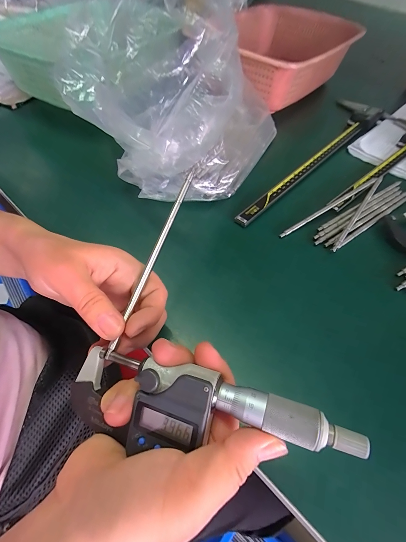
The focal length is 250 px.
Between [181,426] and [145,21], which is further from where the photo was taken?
[145,21]

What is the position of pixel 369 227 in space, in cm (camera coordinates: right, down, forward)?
(18.9, -4.9, 30.2)

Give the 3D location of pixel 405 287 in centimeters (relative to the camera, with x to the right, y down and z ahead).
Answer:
(19.5, 1.7, 25.3)

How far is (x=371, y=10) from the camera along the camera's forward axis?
2.250 ft

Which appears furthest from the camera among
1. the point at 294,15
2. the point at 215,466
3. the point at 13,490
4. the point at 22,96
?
the point at 294,15

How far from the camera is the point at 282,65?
1.139 feet

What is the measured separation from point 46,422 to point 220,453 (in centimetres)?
21.7

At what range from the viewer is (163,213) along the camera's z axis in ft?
0.988

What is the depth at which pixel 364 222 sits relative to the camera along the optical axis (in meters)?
0.302

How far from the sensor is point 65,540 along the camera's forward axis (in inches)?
3.79

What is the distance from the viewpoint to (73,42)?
28.1cm

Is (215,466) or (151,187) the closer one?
(215,466)

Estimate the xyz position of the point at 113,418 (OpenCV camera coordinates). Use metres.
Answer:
(-0.047, 0.077, 0.125)

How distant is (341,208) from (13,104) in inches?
19.78

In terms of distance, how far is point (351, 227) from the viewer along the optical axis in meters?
0.295

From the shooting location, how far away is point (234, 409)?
0.125 meters

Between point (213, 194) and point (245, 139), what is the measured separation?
0.249ft

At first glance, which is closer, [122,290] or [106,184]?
[122,290]

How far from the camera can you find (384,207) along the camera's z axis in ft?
1.038

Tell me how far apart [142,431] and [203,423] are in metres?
0.036

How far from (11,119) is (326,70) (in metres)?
0.507

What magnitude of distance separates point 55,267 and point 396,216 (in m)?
0.359

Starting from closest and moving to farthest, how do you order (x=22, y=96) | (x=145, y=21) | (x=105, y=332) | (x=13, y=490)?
1. (x=105, y=332)
2. (x=13, y=490)
3. (x=145, y=21)
4. (x=22, y=96)
